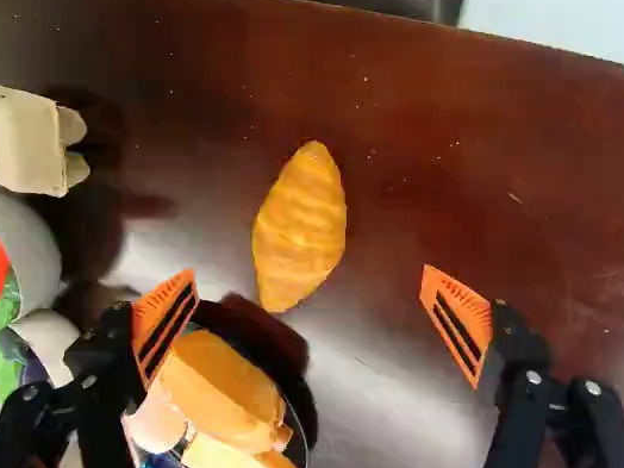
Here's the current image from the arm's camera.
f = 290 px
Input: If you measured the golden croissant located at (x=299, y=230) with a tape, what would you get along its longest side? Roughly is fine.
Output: 116 mm.
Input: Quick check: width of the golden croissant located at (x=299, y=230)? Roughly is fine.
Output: 66 mm.
